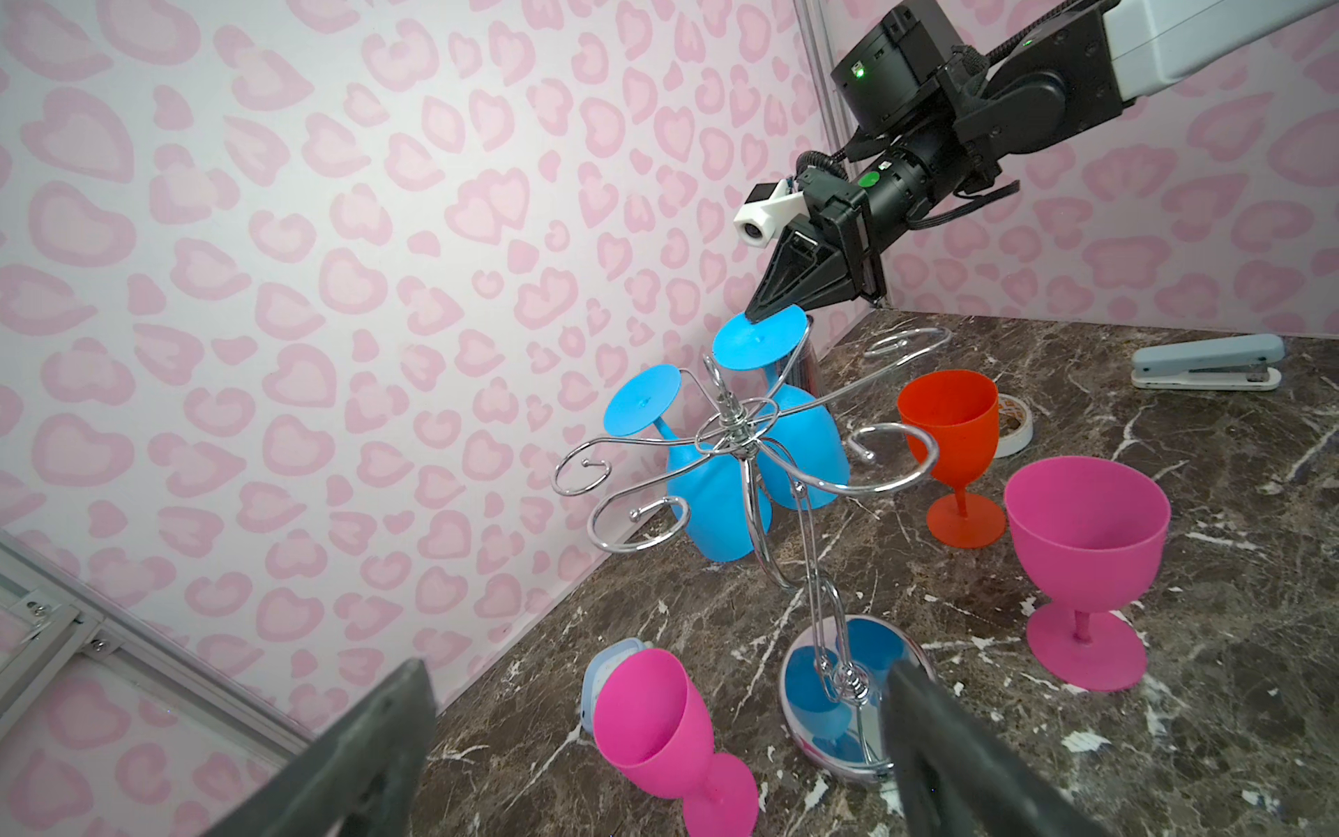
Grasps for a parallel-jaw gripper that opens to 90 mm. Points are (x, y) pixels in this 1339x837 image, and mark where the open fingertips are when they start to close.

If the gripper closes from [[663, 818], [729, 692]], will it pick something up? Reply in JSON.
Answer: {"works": false, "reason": "slips"}

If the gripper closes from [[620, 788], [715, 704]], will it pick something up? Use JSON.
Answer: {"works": true}

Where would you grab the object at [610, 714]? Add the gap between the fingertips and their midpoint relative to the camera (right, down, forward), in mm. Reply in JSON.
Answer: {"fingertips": [[621, 780], [697, 677]], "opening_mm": 90, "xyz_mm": [7, 233, 378]}

